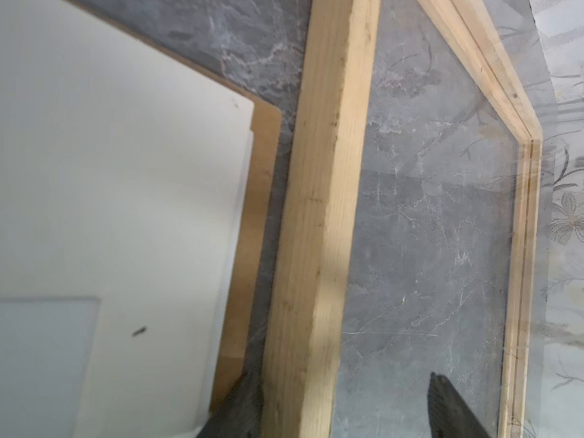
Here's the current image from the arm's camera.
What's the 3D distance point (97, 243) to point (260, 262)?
about 4.3 cm
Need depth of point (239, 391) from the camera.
about 8.7 cm
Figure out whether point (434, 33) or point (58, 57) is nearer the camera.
point (58, 57)
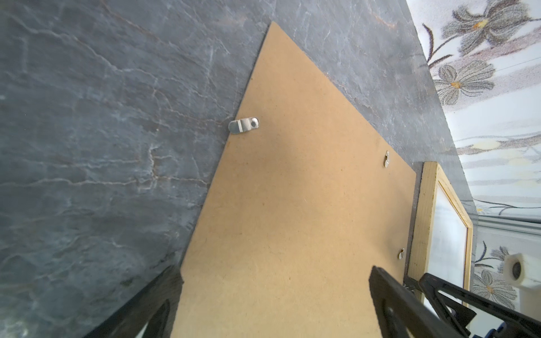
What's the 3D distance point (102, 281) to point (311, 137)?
about 15.3 cm
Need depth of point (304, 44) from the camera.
about 16.4 cm
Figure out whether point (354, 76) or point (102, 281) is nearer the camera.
point (102, 281)
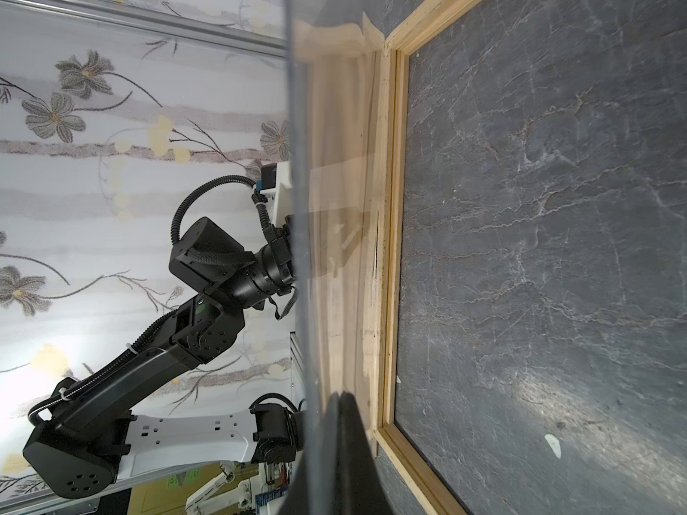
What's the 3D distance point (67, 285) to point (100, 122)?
about 35.5 cm
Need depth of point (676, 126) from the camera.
about 13.3 cm
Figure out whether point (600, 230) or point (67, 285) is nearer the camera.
point (600, 230)
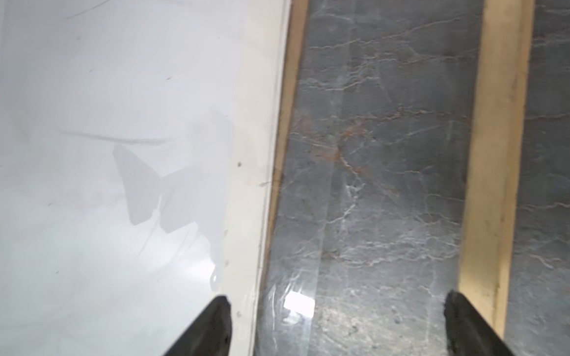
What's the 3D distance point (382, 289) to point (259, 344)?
about 7.9 cm
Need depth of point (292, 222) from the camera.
about 18.9 cm
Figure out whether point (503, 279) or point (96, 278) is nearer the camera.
point (503, 279)
